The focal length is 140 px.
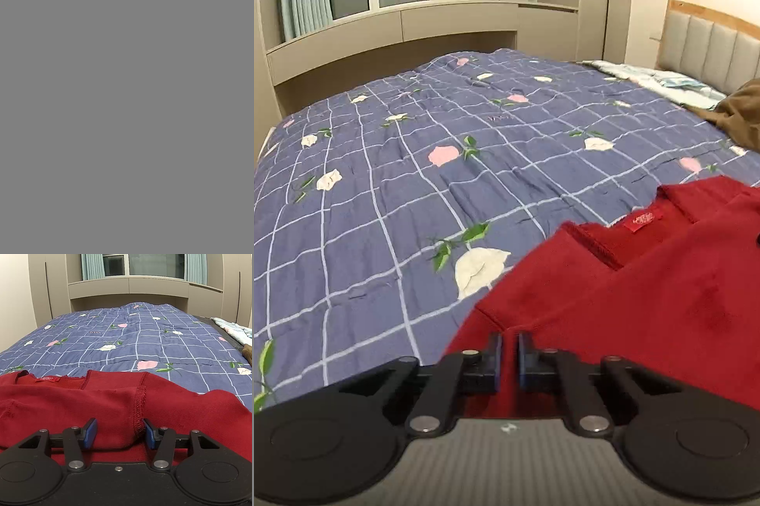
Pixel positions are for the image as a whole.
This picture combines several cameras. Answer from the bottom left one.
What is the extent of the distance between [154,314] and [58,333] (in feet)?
1.706

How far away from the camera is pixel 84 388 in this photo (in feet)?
0.778

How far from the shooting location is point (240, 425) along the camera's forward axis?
13.1cm

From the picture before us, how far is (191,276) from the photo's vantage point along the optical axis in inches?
58.87

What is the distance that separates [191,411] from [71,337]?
473mm

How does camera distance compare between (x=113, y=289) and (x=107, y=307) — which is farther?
(x=107, y=307)

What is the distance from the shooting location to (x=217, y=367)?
27.7 centimetres

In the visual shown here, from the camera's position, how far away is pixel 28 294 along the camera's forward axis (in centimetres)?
126.5

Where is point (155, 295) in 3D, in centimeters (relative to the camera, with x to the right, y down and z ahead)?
(34.4, -97.2, 145.7)

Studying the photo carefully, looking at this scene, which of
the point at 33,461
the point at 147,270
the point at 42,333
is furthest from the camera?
the point at 147,270

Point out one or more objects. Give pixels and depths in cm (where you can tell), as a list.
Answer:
- window (136, 265)
- red garment (71, 403): 18.4 cm

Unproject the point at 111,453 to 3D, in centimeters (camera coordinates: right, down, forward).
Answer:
(-1.3, 7.3, 13.0)

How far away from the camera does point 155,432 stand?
0.319 ft

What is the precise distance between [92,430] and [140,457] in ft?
0.176

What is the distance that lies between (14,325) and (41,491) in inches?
69.77

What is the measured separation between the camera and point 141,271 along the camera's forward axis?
1761 millimetres

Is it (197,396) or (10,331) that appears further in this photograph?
(10,331)

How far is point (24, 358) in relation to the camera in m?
0.367
